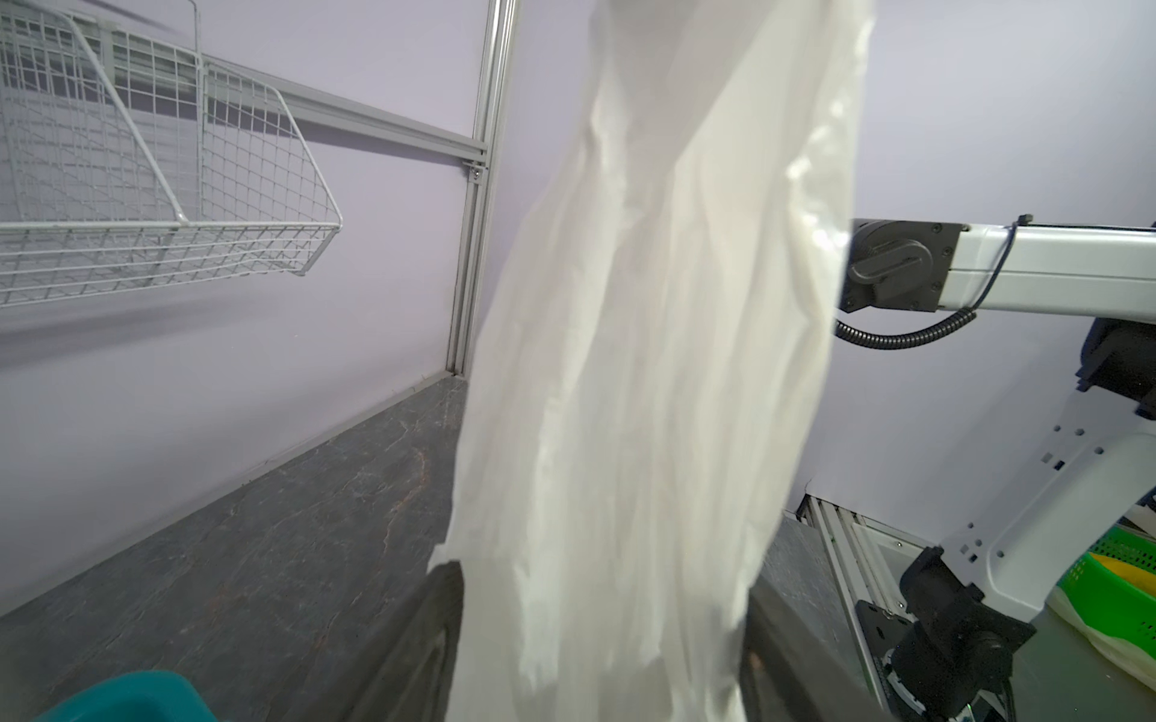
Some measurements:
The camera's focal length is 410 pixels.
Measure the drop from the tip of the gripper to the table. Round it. 0.30 m.
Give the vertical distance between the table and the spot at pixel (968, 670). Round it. 0.09 m.
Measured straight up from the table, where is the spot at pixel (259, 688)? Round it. 0.00 m.
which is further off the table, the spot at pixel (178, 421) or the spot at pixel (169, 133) The spot at pixel (169, 133).
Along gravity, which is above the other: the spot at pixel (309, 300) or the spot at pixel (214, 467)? The spot at pixel (309, 300).
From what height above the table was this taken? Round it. 0.38 m.
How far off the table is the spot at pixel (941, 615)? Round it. 0.11 m.
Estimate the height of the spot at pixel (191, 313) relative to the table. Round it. 0.18 m.
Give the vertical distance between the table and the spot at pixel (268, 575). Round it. 0.00 m.
